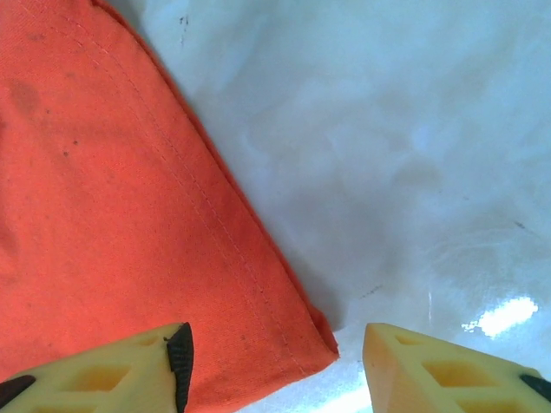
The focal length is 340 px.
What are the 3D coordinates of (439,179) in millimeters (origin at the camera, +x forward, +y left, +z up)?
(106, -51, 9)

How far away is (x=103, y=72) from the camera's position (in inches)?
5.16

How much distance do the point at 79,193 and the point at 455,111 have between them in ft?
0.46

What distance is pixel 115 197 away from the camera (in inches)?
5.22

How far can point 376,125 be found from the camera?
11.0 centimetres

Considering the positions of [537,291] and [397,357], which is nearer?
[397,357]

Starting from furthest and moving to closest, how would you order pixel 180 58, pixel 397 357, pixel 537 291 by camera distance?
pixel 180 58 → pixel 537 291 → pixel 397 357

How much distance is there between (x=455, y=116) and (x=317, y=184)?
0.05 m

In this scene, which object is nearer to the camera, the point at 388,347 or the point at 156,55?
the point at 388,347

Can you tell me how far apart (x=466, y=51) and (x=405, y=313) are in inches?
3.30

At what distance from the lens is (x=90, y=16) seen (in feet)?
0.43

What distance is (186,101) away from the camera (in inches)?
4.89

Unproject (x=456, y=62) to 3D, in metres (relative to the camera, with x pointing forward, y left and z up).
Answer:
(0.104, -0.055, 0.044)

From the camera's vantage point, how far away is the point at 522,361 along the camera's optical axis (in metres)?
0.10

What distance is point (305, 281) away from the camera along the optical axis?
0.12 metres

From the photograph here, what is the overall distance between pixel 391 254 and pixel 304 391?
5.8 centimetres

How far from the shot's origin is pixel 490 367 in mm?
66

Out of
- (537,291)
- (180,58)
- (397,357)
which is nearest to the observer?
(397,357)

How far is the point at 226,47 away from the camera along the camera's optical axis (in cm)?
12.0

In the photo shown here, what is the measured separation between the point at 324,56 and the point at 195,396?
0.13 m

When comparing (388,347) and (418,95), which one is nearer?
(388,347)

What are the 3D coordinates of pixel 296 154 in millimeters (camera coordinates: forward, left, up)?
(116, -7, 17)

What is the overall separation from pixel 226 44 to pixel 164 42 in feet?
0.08
